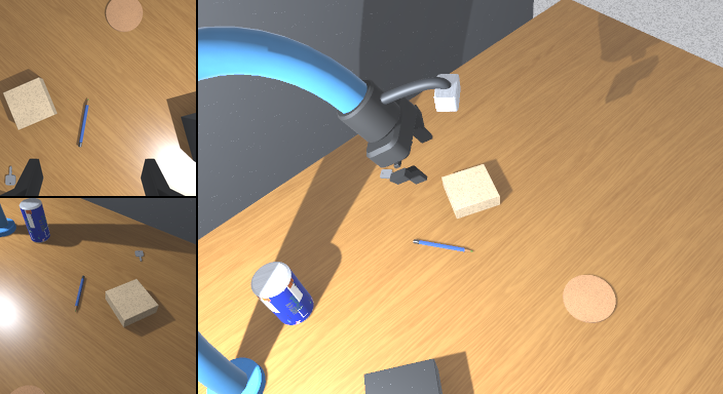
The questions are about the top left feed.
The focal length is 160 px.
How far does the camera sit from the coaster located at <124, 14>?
~0.40 m

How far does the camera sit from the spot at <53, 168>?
~0.40 m

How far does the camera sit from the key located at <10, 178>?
~0.39 m

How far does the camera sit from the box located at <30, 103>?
~0.37 m

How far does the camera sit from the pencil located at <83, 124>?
~0.39 m

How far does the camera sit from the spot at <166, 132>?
~0.40 m

